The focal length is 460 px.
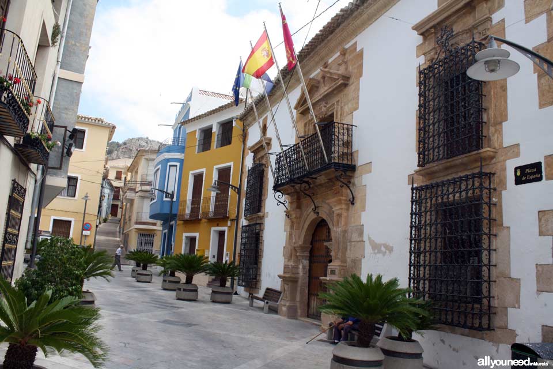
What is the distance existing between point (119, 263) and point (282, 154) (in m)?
14.3

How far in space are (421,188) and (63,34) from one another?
854 centimetres

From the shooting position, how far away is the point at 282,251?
1193cm

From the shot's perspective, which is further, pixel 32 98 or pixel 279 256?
pixel 279 256

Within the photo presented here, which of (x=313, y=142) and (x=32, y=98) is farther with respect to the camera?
(x=313, y=142)

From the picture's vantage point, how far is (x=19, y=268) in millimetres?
9695

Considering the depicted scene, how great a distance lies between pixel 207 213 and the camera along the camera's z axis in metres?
18.6

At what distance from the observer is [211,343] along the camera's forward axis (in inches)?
278

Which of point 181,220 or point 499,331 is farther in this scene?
point 181,220

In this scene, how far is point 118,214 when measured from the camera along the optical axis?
5038 cm

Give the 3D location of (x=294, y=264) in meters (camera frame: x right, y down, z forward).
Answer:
(0.44, 1.94, 11.02)

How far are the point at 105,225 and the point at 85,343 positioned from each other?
44366mm

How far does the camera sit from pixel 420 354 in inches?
207

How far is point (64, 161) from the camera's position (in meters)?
11.6

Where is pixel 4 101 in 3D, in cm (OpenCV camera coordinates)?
(-348, -107, 586)

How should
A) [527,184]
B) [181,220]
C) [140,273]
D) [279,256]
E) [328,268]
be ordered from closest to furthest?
[527,184]
[328,268]
[279,256]
[140,273]
[181,220]

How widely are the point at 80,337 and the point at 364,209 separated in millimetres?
5636

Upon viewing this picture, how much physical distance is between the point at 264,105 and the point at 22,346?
11.9 meters

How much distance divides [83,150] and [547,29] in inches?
1074

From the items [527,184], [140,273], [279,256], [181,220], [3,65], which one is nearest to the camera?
[527,184]

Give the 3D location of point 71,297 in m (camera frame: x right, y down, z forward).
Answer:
(-1.86, 1.02, 4.15)

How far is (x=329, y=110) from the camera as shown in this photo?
33.2 ft

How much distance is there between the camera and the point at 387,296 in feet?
17.0
